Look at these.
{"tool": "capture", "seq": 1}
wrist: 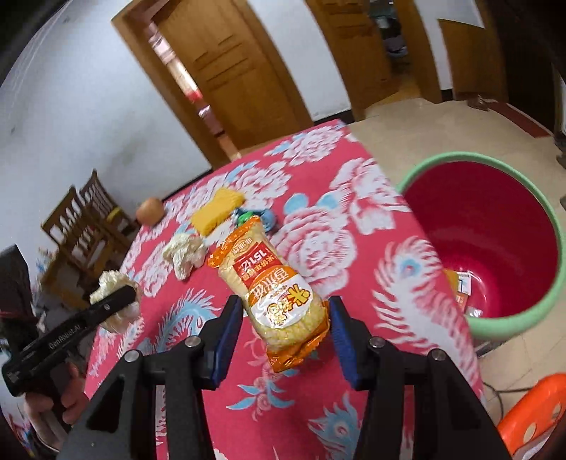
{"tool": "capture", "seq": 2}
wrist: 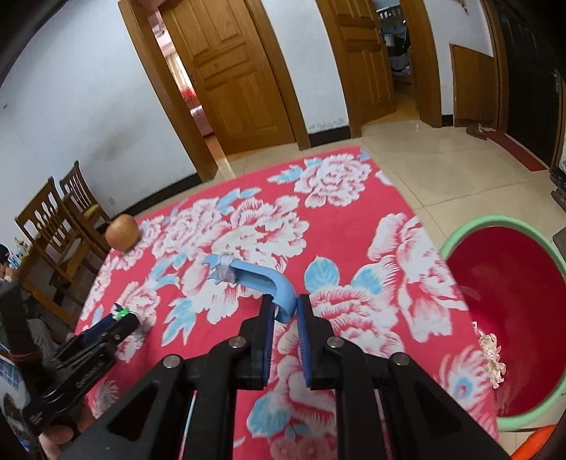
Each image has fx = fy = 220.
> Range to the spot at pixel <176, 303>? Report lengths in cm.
It's 21.6 cm away.
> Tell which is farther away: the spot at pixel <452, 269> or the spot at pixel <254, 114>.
The spot at pixel <254, 114>, by depth.
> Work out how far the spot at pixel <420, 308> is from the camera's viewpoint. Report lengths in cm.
The spot at pixel <420, 308> sits about 13.9 cm away.
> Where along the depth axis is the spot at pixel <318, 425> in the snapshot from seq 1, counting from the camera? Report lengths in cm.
About 10.6 cm.
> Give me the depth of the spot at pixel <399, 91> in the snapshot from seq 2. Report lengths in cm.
That's 234.8 cm.
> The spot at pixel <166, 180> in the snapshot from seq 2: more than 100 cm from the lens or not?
Yep.
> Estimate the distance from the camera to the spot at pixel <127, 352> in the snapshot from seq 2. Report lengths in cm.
Roughly 18.5 cm from the viewpoint.
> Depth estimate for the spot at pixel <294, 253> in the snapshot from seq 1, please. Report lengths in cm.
Its depth is about 21.1 cm.
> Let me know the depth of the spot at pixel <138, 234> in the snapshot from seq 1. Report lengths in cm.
Close to 48.2 cm.
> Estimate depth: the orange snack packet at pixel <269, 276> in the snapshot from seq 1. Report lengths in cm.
The depth is 12.0 cm.
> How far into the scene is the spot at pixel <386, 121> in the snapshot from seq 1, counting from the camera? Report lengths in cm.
Looks like 139.8 cm.
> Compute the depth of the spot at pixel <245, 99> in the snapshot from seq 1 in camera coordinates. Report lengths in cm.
166.6 cm from the camera.
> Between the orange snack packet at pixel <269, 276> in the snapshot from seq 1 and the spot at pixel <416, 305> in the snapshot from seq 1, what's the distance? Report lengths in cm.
They're about 10.6 cm apart.
